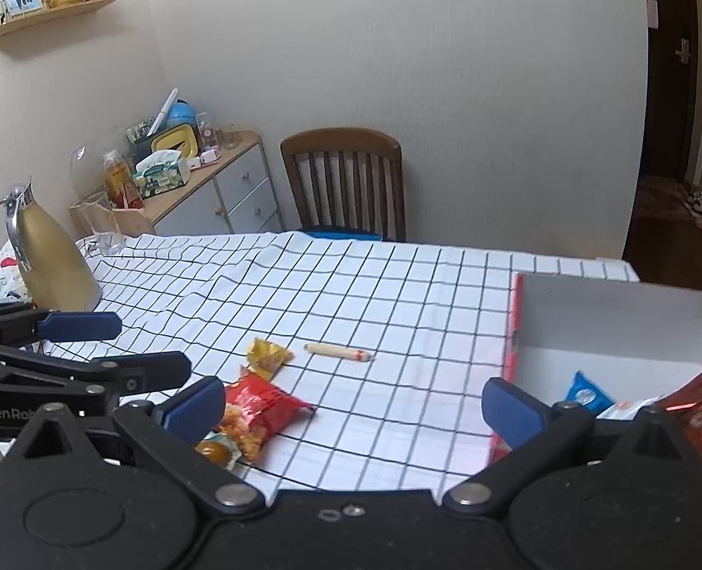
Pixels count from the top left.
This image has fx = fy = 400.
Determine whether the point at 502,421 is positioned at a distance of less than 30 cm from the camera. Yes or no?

Yes

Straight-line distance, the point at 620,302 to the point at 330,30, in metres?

It's about 1.111 m.

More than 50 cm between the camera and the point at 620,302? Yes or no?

No

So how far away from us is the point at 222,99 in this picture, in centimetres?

About 127.8 cm.

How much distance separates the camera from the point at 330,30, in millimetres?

Depth: 1042 mm.

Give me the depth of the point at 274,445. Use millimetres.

It's 399 mm away.

